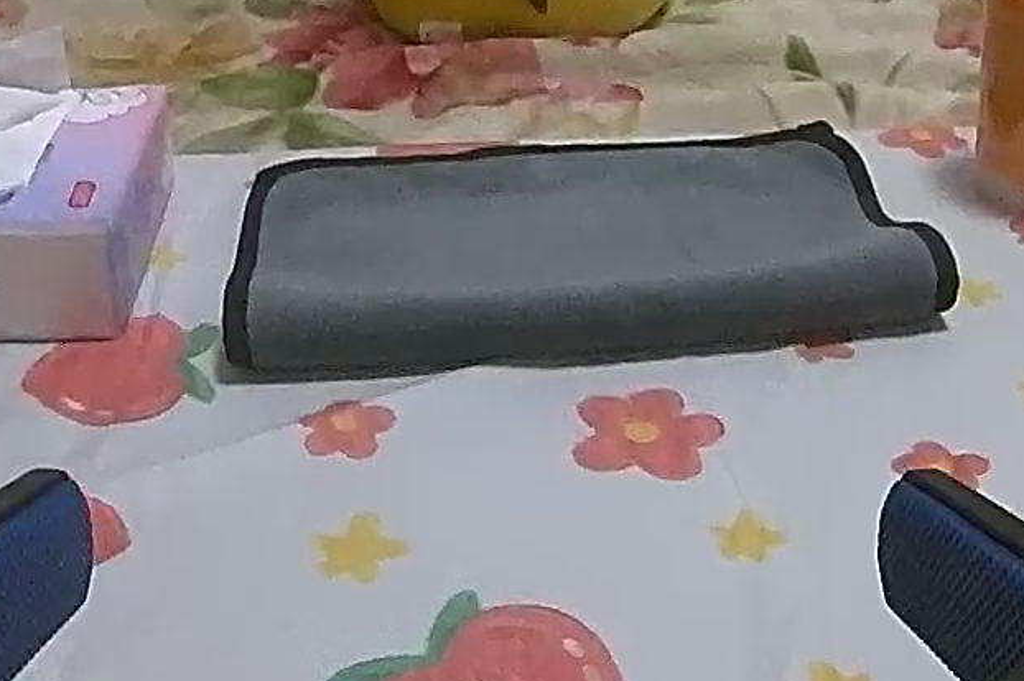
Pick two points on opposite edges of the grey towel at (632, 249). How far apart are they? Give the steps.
Actual size ~ 30.3 cm
Endpoints: (227, 277), (935, 229)
Apparent size = sqrt((935 - 227)**2 + (277 - 229)**2) = 710 px
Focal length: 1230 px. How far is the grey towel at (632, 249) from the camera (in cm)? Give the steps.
Distance from the camera = focal length * actual size / apparent size = 1230 * 30.3 / 710 = 52.5 cm
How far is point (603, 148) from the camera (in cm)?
65.2
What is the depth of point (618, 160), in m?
0.638
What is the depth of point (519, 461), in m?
0.428
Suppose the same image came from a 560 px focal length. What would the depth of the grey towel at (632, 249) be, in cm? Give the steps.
Distance from the camera = focal length * actual size / apparent size = 560 * 30.3 / 710 = 23.9 cm
